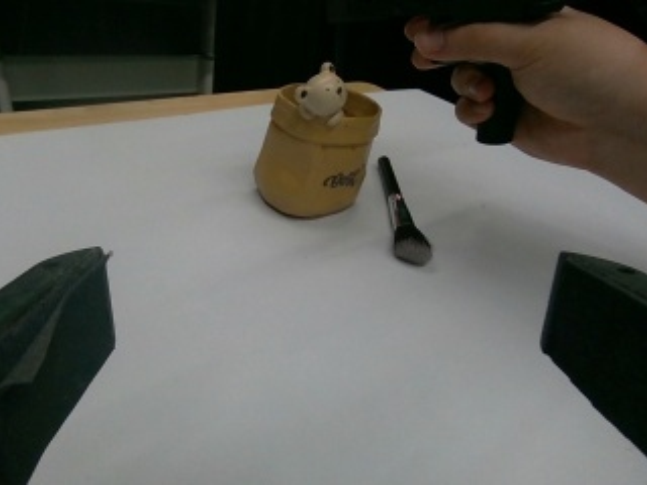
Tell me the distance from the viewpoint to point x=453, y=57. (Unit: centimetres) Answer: 26.4
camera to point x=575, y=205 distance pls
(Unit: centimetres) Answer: 44.4
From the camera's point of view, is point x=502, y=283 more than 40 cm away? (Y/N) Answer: N
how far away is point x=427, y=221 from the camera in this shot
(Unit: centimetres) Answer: 36.0
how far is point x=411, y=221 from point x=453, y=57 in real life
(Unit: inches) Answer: 4.5
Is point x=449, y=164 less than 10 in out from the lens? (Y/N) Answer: N
